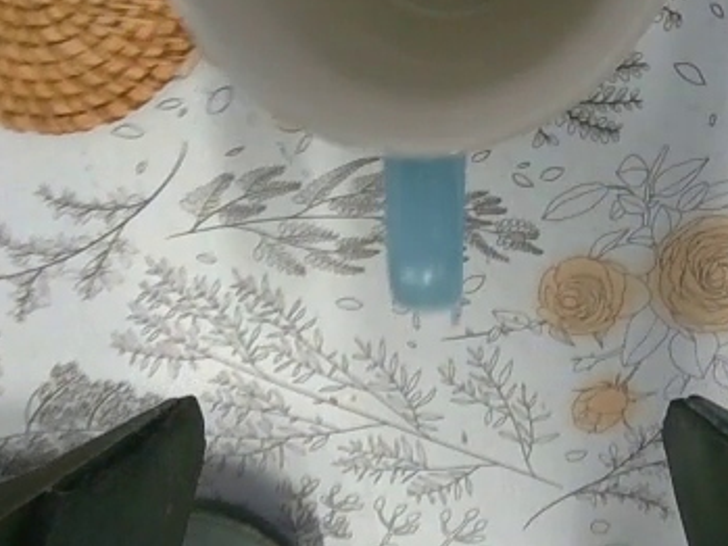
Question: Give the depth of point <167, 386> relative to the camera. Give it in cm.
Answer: 28.3 cm

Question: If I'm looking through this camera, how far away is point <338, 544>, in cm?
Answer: 29.5 cm

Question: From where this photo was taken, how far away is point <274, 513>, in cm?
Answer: 29.4 cm

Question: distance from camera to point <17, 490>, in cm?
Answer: 10.0 cm

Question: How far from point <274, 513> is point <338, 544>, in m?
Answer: 0.026 m

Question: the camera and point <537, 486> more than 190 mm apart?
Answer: Yes

